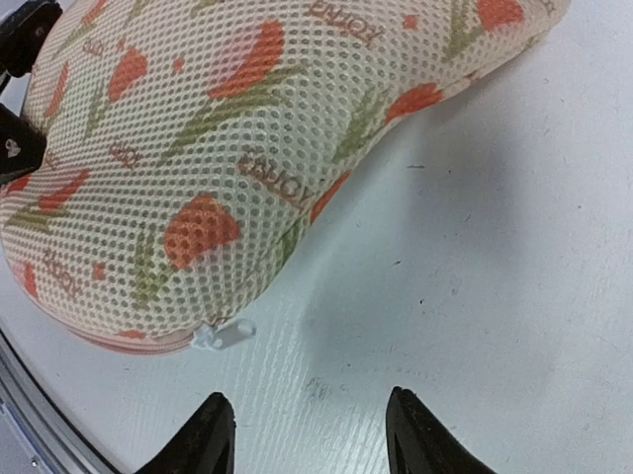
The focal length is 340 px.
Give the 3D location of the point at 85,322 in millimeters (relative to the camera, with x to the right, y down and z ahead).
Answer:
(-71, 27, 89)

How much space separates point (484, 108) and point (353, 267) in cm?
9.7

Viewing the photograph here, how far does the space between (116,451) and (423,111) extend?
293 millimetres

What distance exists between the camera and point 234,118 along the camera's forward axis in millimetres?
92

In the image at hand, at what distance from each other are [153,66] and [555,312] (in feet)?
0.621

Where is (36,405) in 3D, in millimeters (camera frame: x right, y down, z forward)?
(-253, 155, 216)

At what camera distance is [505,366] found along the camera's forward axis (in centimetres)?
12.0

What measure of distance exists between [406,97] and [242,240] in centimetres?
6.7

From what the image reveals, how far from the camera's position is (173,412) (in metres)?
0.171

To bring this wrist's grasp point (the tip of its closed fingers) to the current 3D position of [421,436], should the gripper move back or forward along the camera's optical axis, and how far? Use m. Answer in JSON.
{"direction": "back", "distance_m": 0.026}

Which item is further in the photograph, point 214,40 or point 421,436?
point 214,40

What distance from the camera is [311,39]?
0.090 meters

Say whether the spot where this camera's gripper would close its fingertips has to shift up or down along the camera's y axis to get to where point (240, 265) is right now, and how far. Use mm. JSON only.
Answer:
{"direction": "up", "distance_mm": 44}

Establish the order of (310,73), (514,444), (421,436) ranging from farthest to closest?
(514,444)
(310,73)
(421,436)

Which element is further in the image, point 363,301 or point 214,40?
point 363,301

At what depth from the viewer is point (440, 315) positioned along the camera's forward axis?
133 millimetres

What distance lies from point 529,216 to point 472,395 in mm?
80

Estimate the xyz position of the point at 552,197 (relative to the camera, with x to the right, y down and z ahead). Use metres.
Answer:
(0.106, -0.017, 0.122)

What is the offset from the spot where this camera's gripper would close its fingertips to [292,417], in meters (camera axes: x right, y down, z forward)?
(-0.009, 0.035, 0.054)

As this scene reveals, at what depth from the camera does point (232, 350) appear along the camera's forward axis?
0.163 meters

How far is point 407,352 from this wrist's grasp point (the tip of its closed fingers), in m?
0.058

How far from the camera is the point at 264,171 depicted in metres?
0.090

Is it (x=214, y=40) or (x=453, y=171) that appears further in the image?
(x=453, y=171)

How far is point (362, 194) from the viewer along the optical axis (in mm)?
152

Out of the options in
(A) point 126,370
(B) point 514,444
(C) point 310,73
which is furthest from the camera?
(A) point 126,370

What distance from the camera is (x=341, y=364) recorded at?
0.144 m

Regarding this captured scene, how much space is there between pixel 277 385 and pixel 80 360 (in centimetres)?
16.9
